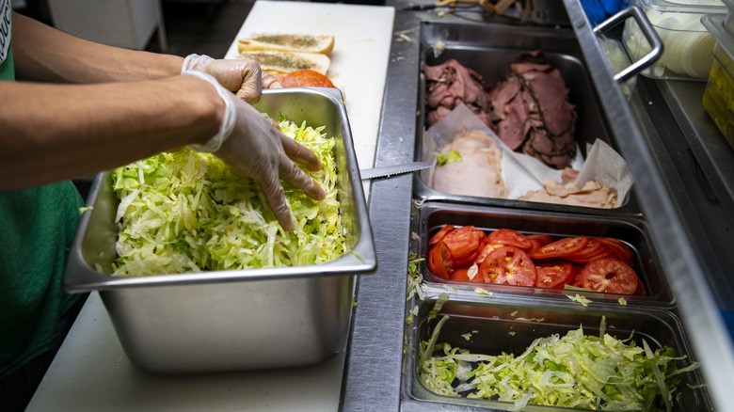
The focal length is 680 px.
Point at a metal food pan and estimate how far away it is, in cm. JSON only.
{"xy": [241, 294], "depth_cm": 58.1}
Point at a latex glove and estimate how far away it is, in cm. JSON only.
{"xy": [261, 153], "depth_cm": 62.0}
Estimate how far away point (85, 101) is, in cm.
51.7
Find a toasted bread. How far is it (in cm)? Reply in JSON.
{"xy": [287, 43], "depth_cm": 115.7}
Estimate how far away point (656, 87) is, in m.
0.67
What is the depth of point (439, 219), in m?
0.88
